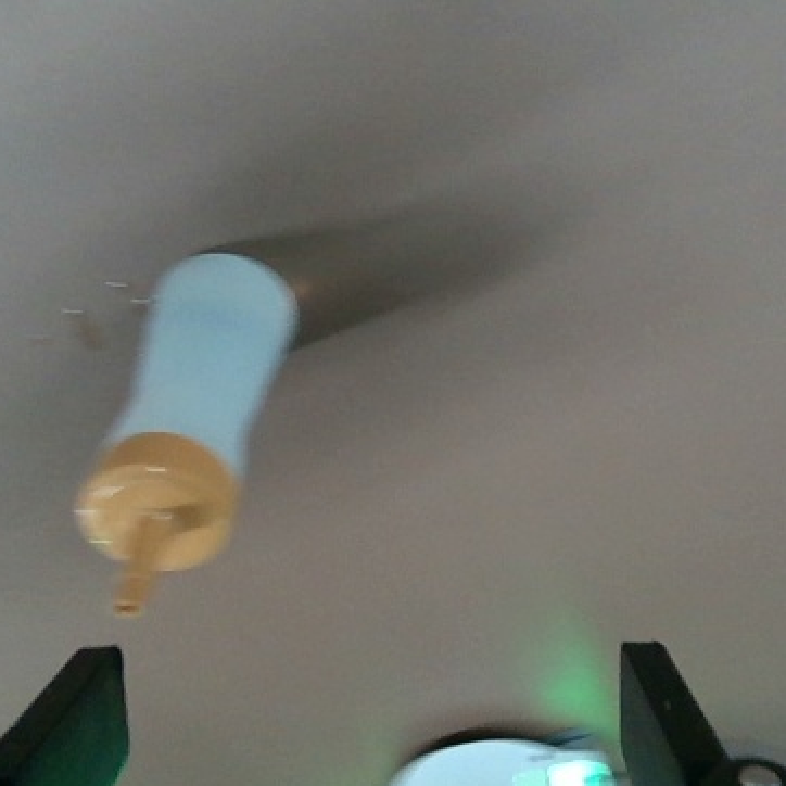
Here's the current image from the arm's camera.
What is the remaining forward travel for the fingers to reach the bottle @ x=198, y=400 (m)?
0.181 m
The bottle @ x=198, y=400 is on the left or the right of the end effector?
left
